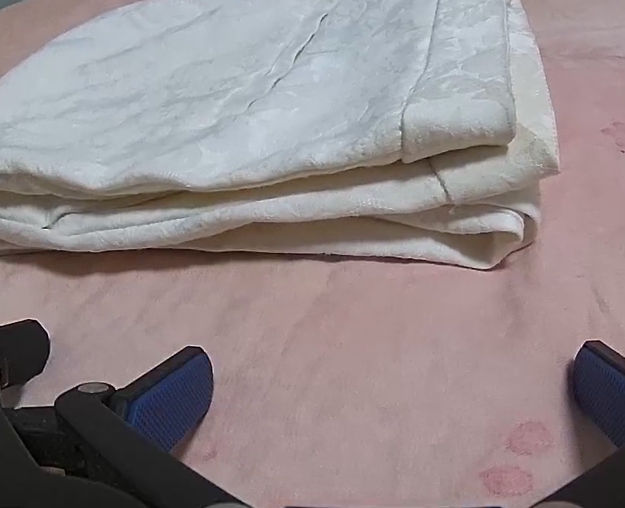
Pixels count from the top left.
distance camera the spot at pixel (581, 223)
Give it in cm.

Around 19.6 centimeters.

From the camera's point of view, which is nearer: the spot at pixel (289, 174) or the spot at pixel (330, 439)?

It looks like the spot at pixel (330, 439) is nearer.

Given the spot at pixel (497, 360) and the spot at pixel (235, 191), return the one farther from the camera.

It's the spot at pixel (235, 191).

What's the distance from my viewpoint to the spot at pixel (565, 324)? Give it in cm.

Its depth is about 16.4 centimeters.

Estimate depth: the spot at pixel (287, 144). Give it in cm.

Close to 18.3 centimeters.

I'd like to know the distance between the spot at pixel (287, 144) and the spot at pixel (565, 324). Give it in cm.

Around 10.7 centimeters, point to point.

